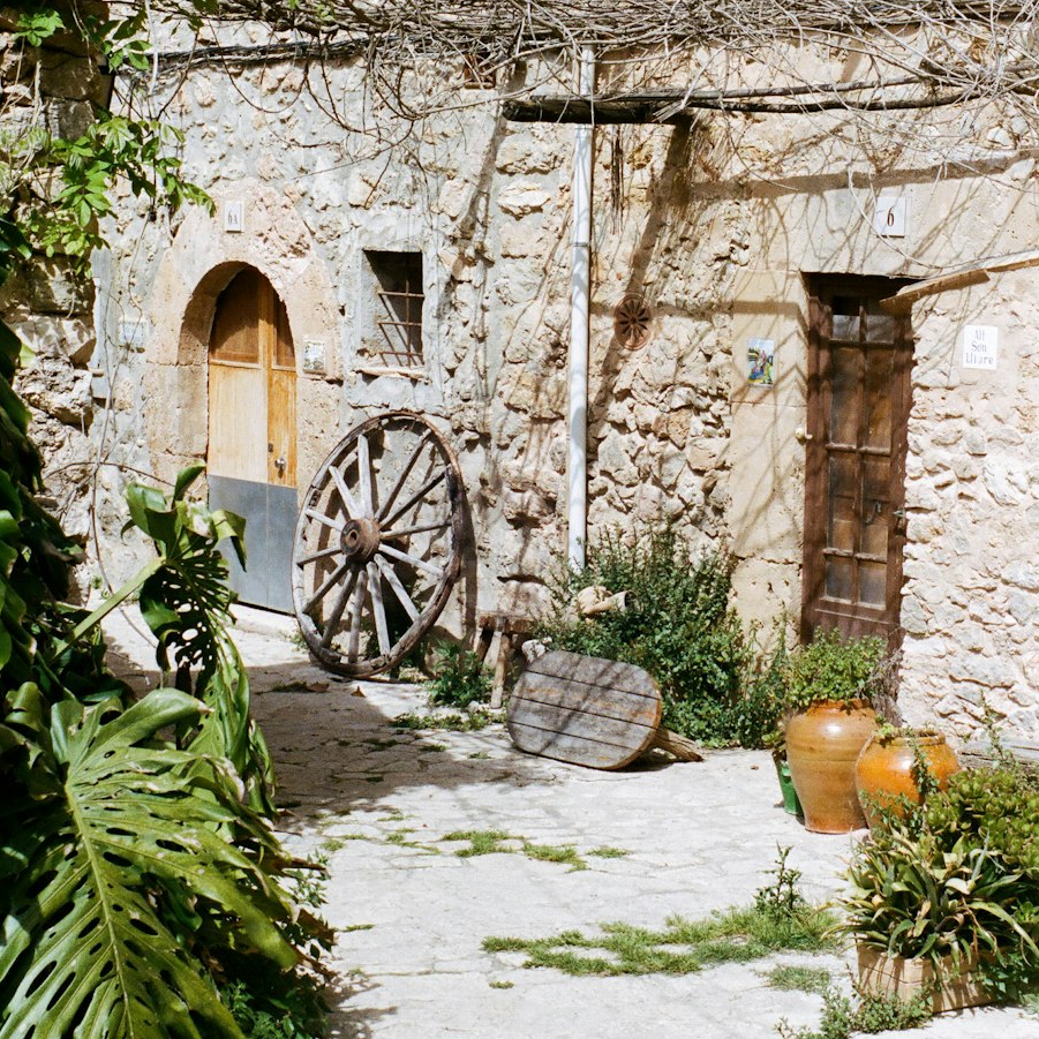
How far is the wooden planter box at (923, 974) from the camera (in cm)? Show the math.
Edge pixels: (856, 978), (988, 992)
Real size ≈ 36.5 cm
Apparent size = √((988 − 856)² + (992 − 978)²) = 133 px
Focal length ≈ 1840 px
Distance from the camera = focal length × real size / apparent size = 1840 × 36.5 / 133 = 505.0 cm
